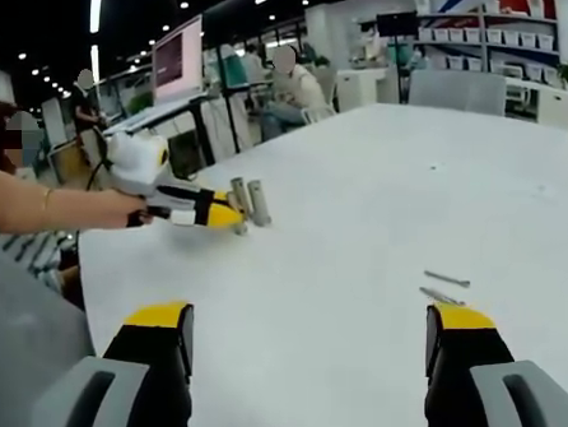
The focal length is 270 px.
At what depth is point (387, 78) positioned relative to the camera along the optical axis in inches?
132.46

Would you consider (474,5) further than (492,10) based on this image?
Yes

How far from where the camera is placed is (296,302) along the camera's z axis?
259mm

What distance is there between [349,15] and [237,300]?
6.257m

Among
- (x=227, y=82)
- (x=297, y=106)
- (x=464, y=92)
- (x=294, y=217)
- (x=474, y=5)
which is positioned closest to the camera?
(x=294, y=217)

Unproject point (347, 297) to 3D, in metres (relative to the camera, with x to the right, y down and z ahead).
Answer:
(0.061, 0.083, 0.251)

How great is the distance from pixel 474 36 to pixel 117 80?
22.646 ft

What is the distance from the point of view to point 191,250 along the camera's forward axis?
36.7 cm

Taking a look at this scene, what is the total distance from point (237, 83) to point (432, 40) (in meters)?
4.346

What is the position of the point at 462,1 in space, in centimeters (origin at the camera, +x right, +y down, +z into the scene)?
(331.7, -389.6, 301.0)

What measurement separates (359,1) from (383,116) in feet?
18.139

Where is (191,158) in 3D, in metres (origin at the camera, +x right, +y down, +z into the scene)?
(-0.916, -0.524, 2.517)

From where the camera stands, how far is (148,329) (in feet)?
0.377

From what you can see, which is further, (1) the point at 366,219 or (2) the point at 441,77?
(2) the point at 441,77

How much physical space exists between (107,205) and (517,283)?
0.483 meters

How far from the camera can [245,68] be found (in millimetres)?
1769

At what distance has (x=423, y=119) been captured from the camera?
2.478 feet

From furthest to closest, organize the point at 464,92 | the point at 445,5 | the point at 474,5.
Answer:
the point at 445,5 > the point at 474,5 > the point at 464,92

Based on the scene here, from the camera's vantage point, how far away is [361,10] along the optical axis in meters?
4.368

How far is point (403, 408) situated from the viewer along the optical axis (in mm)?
143

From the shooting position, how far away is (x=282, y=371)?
0.195 meters

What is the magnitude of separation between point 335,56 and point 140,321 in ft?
19.705

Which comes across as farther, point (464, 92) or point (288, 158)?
point (464, 92)
